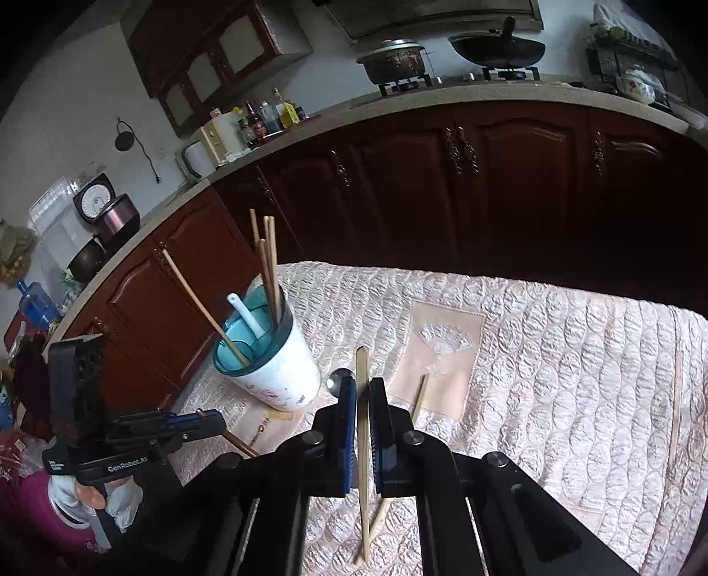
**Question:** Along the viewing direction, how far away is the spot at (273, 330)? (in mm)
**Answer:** 341 mm.

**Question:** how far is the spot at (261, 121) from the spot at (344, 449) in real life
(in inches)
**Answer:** 61.7 in.

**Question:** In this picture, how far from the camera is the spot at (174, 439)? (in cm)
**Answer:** 16.0 cm.

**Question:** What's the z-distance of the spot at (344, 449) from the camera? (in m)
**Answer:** 0.077 m.

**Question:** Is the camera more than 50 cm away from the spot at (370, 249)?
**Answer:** Yes.

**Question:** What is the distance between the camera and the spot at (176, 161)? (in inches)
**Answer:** 54.0 in.

